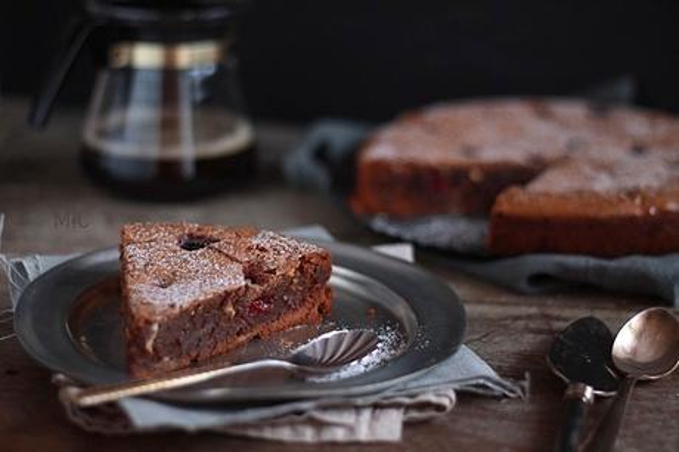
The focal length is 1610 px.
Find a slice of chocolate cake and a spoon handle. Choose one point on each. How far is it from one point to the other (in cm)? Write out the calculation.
Slice of chocolate cake: pixel (213, 291), depth ≈ 75.1 cm
Spoon handle: pixel (157, 383), depth ≈ 70.5 cm
Offset in the image plane ≈ 4.4 cm
Depth offset = 75.1 - 70.5 = 4.6 cm
Total distance = sqrt(offset in the image plane^2 + depth offset^2) = sqrt(4.4^2 + 4.6^2) = 6.4 cm
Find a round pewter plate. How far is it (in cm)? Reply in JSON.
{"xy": [360, 299], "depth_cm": 83.9}
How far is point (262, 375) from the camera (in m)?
0.743
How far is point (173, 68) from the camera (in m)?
0.990
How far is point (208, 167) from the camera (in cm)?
100.0
